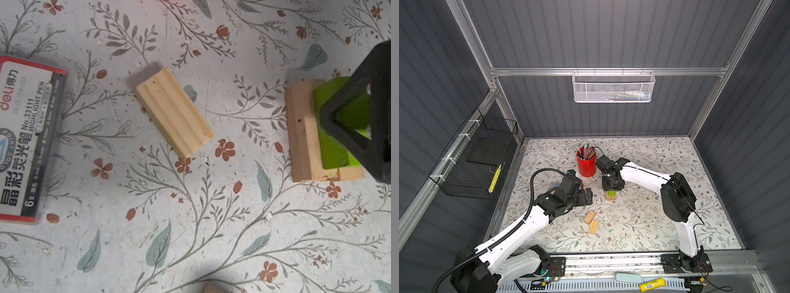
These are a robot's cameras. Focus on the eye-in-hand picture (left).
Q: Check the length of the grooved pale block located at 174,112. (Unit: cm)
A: 6.1
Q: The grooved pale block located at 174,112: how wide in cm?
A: 3.2
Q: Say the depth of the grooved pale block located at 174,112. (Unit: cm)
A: 23.1
